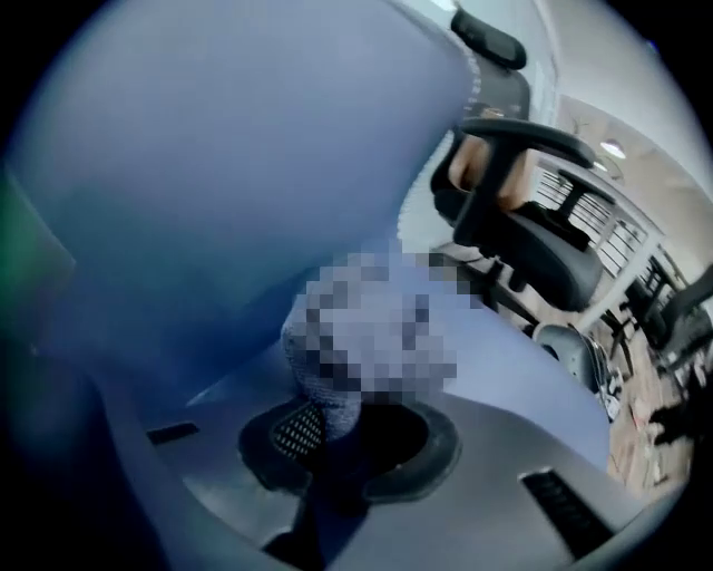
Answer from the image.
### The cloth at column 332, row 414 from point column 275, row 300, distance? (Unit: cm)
About 7.8 cm, straight-line.

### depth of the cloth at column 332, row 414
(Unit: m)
It's 0.081 m away.

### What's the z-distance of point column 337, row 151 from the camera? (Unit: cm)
The depth is 7.5 cm.

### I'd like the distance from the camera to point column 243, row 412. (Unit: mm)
88 mm from the camera.

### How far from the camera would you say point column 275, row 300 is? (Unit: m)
I'd say 0.105 m.

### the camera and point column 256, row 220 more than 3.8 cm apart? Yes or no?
Yes

